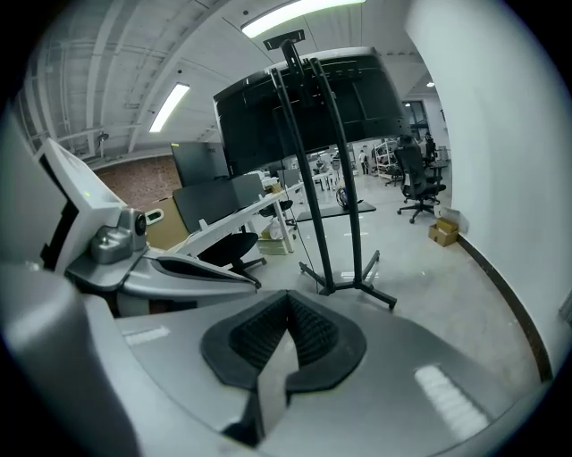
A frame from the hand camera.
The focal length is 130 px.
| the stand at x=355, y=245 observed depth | 717 mm |
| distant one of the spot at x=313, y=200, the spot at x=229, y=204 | the spot at x=229, y=204 |
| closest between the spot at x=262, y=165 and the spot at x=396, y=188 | the spot at x=262, y=165 |
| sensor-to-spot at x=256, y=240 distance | 1261 mm |
